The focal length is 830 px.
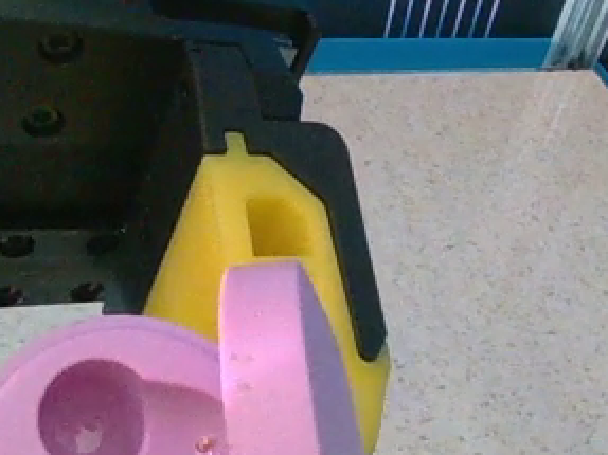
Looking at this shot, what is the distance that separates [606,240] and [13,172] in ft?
1.853

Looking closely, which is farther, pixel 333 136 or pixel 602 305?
pixel 602 305

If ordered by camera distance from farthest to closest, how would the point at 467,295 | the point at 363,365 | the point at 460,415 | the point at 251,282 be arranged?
the point at 467,295
the point at 460,415
the point at 363,365
the point at 251,282

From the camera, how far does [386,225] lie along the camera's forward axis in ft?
1.992

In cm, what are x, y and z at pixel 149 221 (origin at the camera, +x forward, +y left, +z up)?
(15.0, 2.8, 0.1)

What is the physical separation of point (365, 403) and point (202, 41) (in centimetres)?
6.3

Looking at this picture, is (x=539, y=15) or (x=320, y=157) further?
(x=539, y=15)

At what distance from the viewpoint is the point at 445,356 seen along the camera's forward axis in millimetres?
525

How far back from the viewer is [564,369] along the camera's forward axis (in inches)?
20.86

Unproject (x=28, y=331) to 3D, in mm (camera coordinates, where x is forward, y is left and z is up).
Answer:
(495, 162, -61)

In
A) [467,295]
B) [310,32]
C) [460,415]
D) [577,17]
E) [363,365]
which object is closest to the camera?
[363,365]

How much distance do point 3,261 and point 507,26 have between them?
770mm

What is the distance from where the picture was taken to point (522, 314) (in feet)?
1.840

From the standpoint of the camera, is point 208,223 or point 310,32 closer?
point 208,223

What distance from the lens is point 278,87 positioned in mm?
137

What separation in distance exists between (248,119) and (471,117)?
24.41 inches

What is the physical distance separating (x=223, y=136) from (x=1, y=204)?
0.150 feet

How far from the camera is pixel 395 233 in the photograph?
60.2 cm

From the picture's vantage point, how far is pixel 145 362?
105mm

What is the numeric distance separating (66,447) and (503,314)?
485 mm

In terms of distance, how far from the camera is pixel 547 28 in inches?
33.80

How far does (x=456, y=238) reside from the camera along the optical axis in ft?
1.994

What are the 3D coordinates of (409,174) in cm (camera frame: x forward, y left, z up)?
(65.5, -8.4, 4.2)
